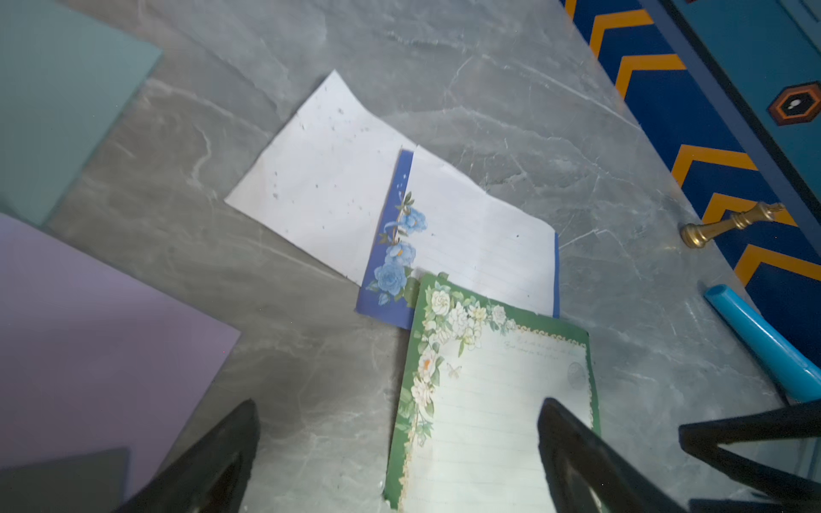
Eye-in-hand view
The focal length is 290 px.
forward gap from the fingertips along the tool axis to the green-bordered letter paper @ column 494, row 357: 9cm
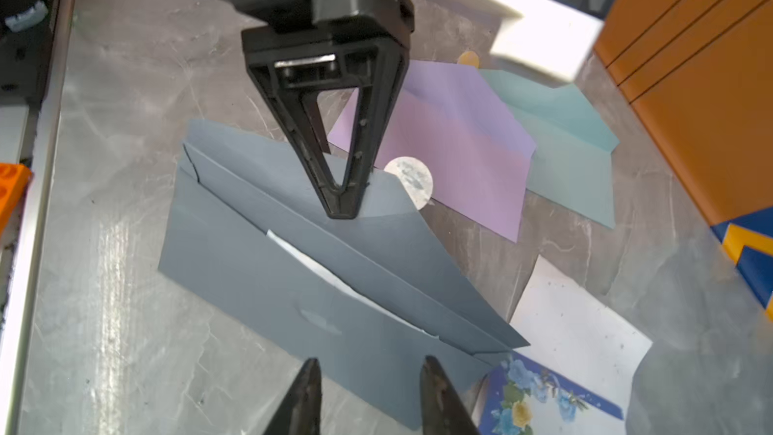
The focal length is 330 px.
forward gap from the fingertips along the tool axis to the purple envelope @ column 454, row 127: 32cm
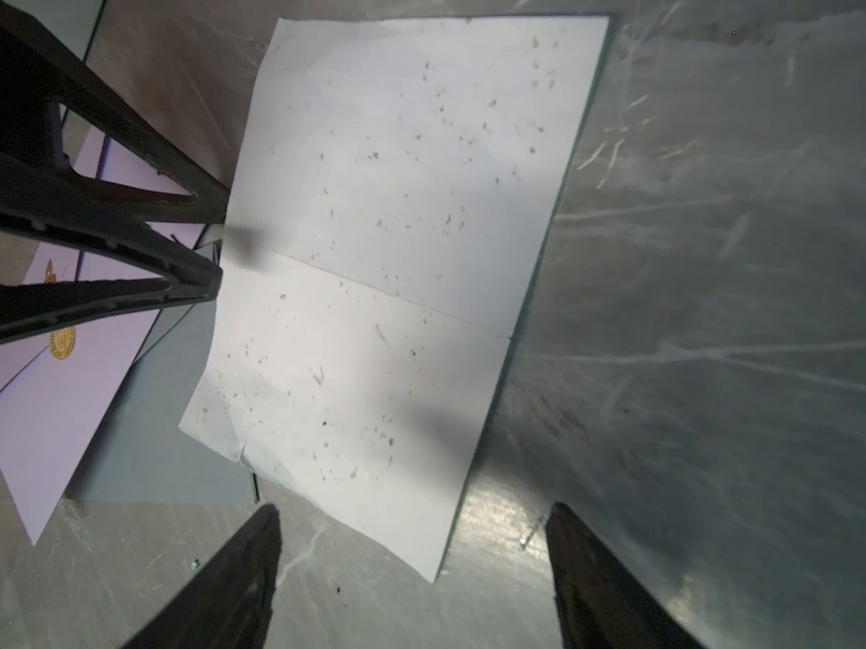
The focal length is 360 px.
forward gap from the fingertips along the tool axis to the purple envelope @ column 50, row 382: 11cm
